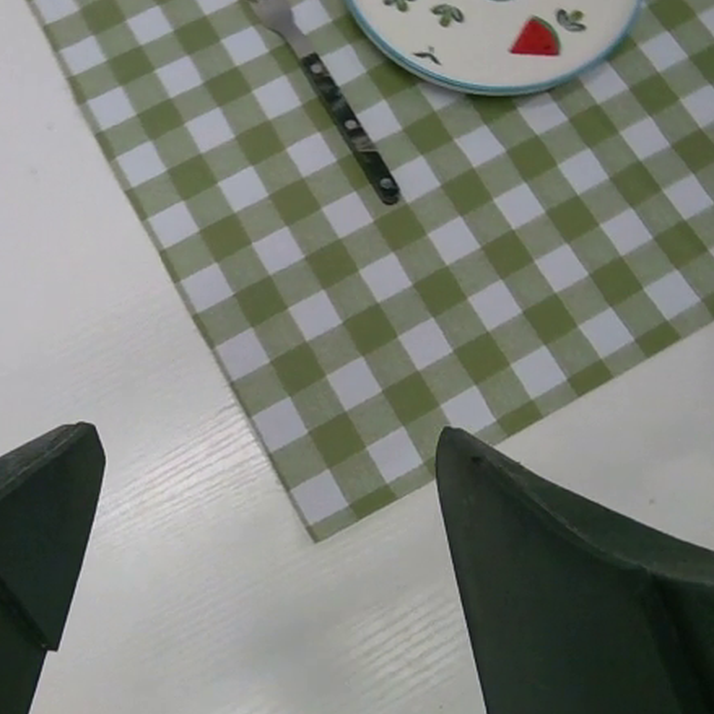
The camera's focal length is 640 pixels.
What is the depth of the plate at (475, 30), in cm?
41.9
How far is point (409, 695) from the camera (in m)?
0.339
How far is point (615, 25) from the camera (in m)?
0.417
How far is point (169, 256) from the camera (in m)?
0.398
